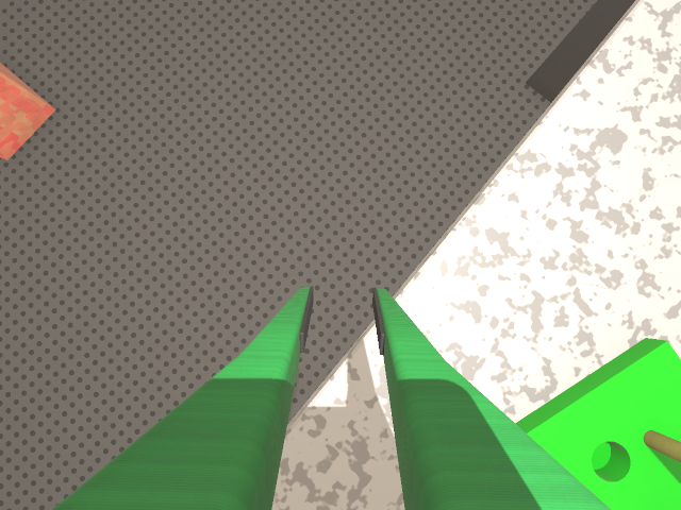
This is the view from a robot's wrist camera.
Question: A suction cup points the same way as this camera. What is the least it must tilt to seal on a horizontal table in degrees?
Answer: about 6°

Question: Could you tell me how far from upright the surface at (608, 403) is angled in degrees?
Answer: about 90°

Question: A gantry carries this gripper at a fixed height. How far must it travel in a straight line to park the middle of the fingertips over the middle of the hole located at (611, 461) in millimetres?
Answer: about 197 millimetres

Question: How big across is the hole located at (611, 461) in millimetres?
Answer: about 24 millimetres

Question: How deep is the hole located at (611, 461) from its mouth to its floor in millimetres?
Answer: about 19 millimetres

